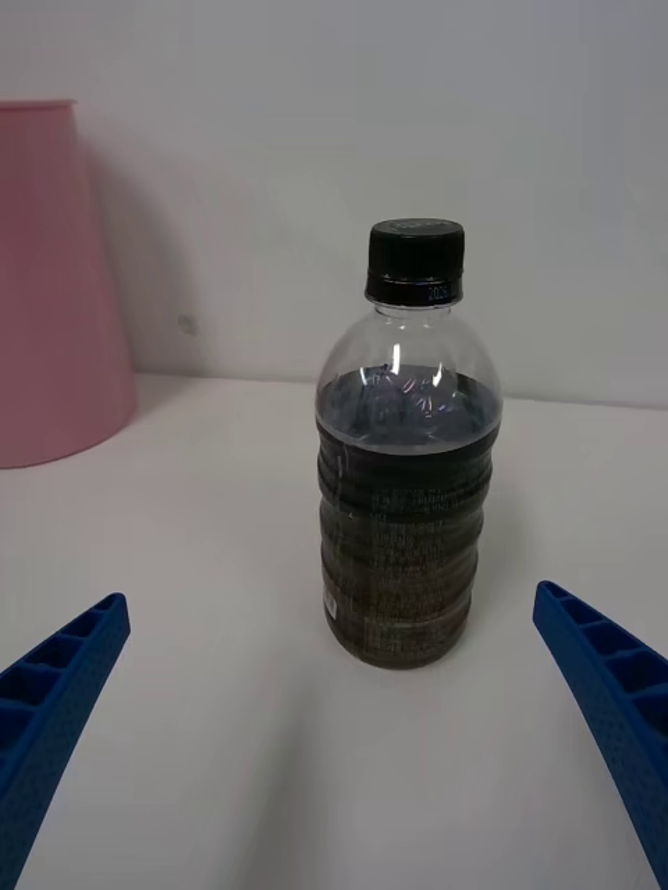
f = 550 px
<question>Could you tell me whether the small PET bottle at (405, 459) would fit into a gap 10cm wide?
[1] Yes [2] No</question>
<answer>[1]</answer>
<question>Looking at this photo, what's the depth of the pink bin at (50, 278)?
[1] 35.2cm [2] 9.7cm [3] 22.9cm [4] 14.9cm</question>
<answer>[1]</answer>
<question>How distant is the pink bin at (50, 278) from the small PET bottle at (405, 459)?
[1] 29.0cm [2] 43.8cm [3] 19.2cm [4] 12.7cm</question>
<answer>[1]</answer>
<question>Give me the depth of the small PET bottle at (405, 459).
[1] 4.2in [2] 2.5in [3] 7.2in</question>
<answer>[3]</answer>
